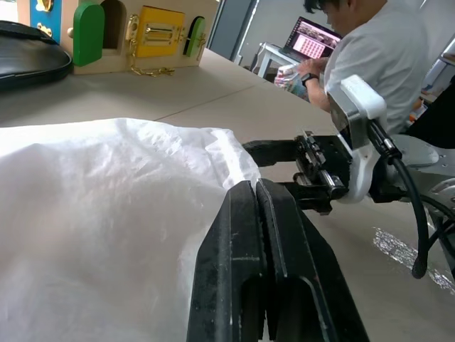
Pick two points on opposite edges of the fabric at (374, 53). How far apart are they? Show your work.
Physical size ≈ 27.9 cm
Edge pixels: (347, 35), (421, 84)
Size in pixels = √((421 − 347)² + (84 − 35)²) = 89 px
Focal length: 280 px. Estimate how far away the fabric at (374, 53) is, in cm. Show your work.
Distance = focal length × physical size / size in pixels = 280 × 27.9 / 89 = 87.8 cm
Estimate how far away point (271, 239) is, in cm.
6.6
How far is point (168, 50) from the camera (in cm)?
45.7
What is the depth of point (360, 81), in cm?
20.9
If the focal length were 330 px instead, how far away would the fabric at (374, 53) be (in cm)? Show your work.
Distance = focal length × physical size / size in pixels = 330 × 27.9 / 89 = 103.4 cm
